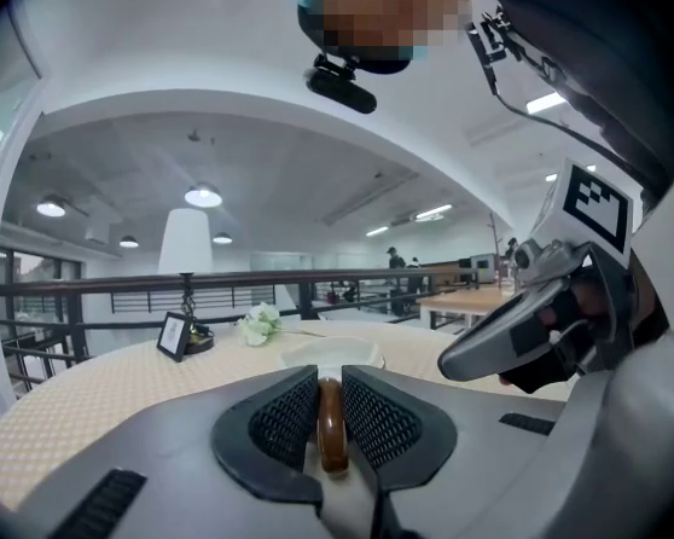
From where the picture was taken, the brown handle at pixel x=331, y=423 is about 8 centimetres away.
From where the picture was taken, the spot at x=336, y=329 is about 55 centimetres away.
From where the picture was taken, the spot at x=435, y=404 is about 6 centimetres away.
